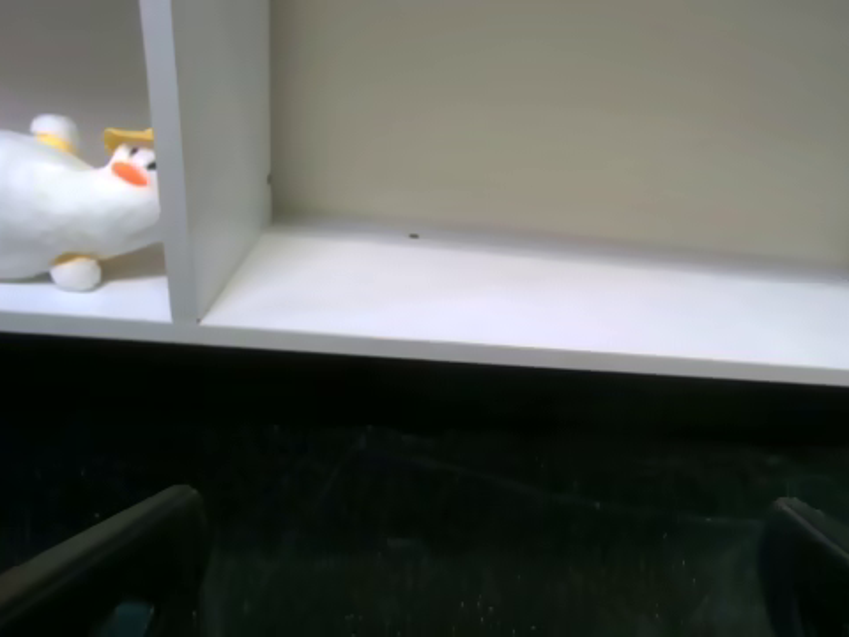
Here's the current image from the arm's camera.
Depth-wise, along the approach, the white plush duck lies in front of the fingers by 21 cm.
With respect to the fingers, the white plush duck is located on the left.
